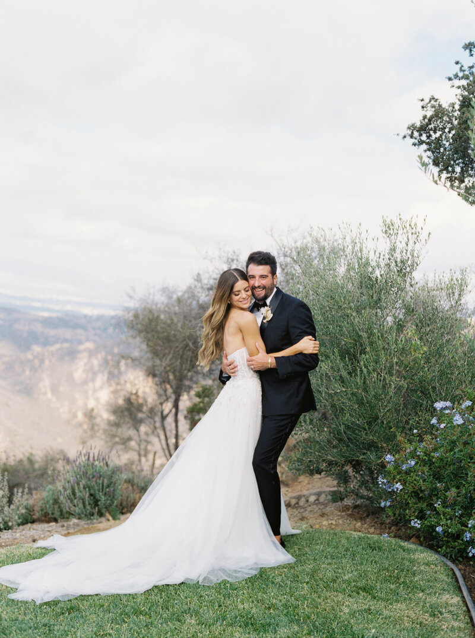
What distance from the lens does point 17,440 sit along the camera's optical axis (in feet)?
86.0

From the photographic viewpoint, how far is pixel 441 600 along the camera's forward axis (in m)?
3.66

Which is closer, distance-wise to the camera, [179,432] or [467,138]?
[467,138]

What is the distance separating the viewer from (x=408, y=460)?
493 centimetres

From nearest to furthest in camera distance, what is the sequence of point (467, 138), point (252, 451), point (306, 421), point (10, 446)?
point (252, 451), point (306, 421), point (467, 138), point (10, 446)

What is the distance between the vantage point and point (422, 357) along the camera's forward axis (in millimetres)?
5895

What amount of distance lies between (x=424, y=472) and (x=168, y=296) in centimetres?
1235

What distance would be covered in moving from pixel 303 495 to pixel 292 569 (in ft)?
13.1

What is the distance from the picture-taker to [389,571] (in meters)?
4.17

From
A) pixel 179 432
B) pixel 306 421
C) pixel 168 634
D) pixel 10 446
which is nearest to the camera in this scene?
pixel 168 634

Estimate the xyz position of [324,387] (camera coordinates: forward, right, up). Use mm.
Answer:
(6191, 1066, -837)

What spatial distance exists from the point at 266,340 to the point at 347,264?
8.19 ft

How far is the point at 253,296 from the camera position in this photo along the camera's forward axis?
4895 millimetres

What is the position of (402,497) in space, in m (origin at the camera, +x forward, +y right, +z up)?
(4.87, 1.59, -1.72)

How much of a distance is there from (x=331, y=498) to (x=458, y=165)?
638 cm

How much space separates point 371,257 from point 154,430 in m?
13.1

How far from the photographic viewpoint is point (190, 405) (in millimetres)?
16094

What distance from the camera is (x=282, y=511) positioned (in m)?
5.07

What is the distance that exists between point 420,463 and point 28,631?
139 inches

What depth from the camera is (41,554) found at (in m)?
4.62

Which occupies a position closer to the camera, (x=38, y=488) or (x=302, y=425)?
(x=302, y=425)

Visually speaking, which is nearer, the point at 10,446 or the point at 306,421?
the point at 306,421

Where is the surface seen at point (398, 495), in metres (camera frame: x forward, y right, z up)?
(5.14, 1.63, -1.80)
